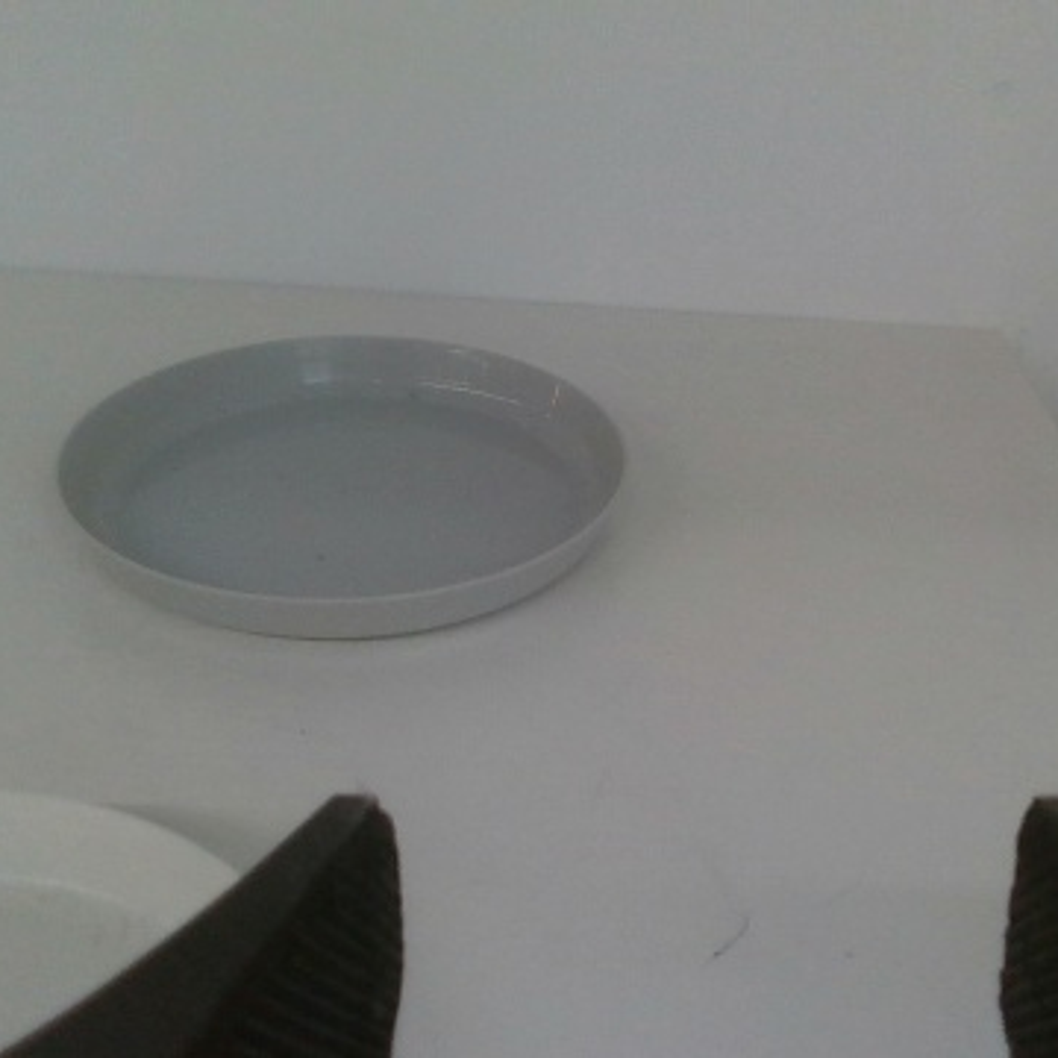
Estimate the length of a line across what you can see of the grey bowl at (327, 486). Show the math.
Real size ≈ 18.6 cm
Edges: (60, 487), (615, 487)
Size in pixels = 615 − 60 = 555 px
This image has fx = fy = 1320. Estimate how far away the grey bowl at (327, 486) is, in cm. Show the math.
Distance from the camera = focal length × real size / size in pixels = 1320 × 18.6 / 555 = 44.2 cm
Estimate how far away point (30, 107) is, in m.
0.584
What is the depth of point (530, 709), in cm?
37.1
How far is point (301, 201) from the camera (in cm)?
60.8
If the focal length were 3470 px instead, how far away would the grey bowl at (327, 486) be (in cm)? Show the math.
Distance from the camera = focal length × real size / size in pixels = 3470 × 18.6 / 555 = 116.3 cm
